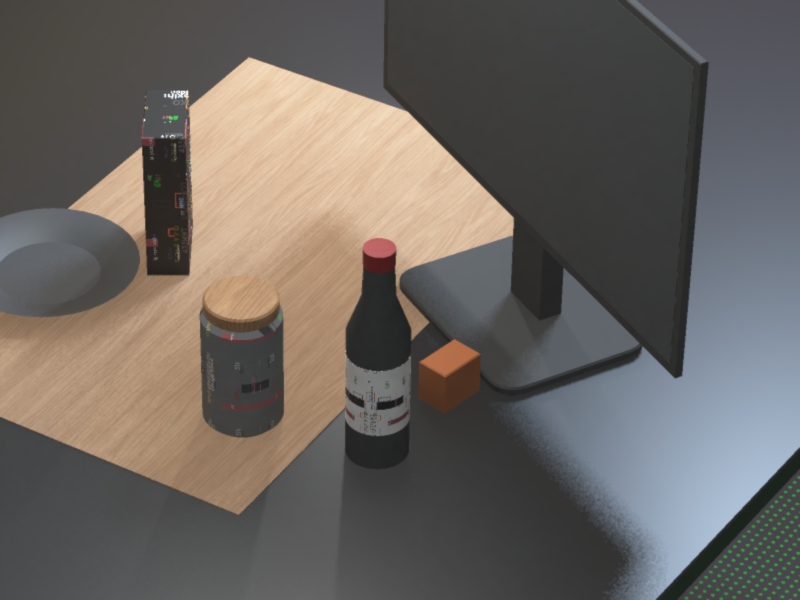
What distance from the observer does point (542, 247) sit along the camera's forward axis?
10.215 ft

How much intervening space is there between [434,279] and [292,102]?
36.4 centimetres

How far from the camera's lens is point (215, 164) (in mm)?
3391

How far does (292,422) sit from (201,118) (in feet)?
1.724

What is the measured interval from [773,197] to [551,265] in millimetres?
339

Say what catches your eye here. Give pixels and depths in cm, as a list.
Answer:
- box [167, 182]: 316.5 cm
- block [449, 376]: 304.2 cm

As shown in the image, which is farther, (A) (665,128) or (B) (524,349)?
(B) (524,349)

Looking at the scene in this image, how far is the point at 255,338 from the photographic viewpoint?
2957mm

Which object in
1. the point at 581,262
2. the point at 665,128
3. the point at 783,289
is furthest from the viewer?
the point at 783,289

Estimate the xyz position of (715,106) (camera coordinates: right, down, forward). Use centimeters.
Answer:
(34.0, -20.9, 349.5)

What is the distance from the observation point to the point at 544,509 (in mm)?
2956

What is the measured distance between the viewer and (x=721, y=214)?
333.3cm

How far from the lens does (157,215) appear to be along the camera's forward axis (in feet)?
10.459

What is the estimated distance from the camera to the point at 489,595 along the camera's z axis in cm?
286.1

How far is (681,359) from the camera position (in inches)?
115.00

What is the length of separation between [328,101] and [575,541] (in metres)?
0.752

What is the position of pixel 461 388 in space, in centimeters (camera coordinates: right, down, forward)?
(5.8, 8.4, 306.7)

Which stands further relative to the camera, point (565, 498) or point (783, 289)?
point (783, 289)
